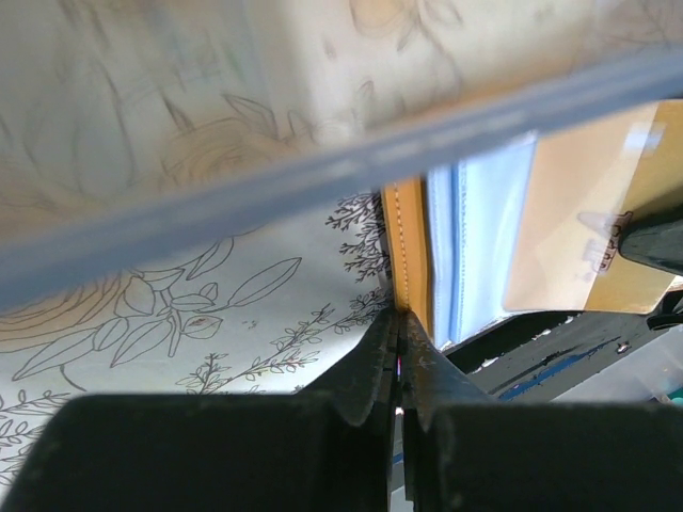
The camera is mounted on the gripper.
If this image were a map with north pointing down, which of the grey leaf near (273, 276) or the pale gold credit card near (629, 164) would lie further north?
the grey leaf

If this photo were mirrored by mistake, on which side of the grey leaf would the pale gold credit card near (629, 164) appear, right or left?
left

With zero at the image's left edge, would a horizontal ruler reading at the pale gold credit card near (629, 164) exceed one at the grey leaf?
yes

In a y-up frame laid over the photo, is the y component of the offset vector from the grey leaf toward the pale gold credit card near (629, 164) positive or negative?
positive

